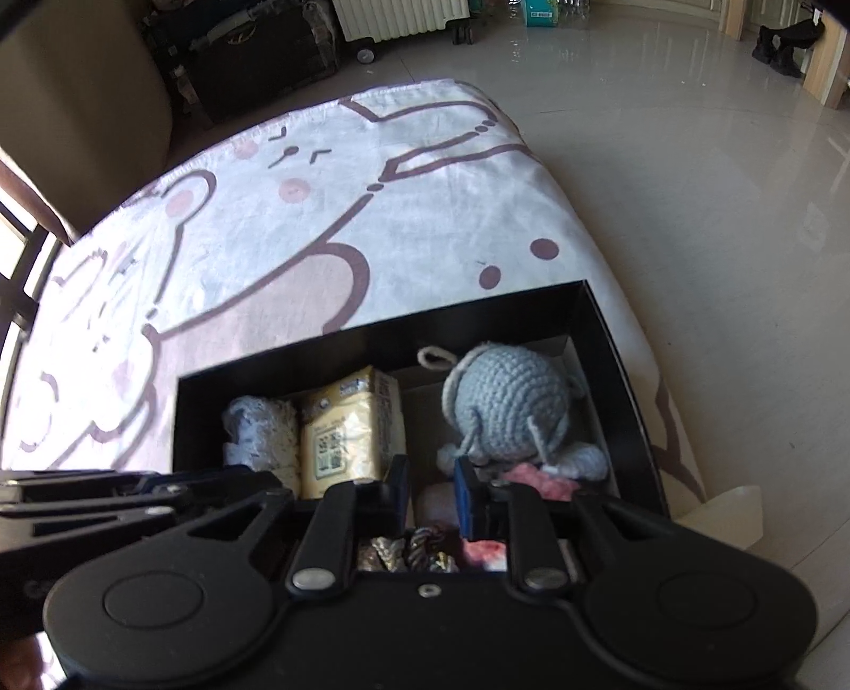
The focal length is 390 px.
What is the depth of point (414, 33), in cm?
81.0
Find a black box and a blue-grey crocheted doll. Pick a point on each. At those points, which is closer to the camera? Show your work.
Black box: pixel (559, 322), depth ~ 17.3 cm
Blue-grey crocheted doll: pixel (506, 398), depth ~ 14.8 cm
Depths: 14.8 < 17.3
Closer to the camera: blue-grey crocheted doll
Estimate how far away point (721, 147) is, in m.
0.49
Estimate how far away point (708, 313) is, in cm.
36.8
